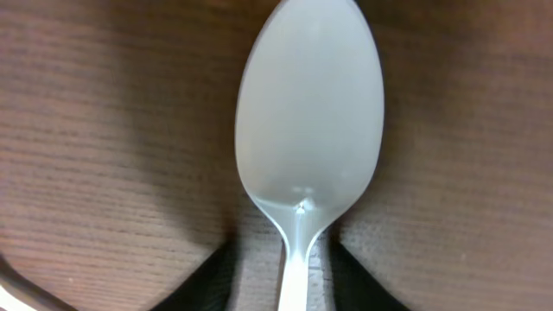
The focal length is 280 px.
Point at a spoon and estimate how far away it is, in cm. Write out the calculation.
Position in the image: (309, 113)
Endpoints: (236, 155), (378, 155)
Size in the image = 378 - 236 = 142 px
Actual size ~ 3.7 cm
Depth = focal length * actual size / size in the image = 280 * 3.7 / 142 = 7.3 cm
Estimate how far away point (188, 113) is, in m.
0.075
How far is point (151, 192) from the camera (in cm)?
8.6
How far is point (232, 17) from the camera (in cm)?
6.4
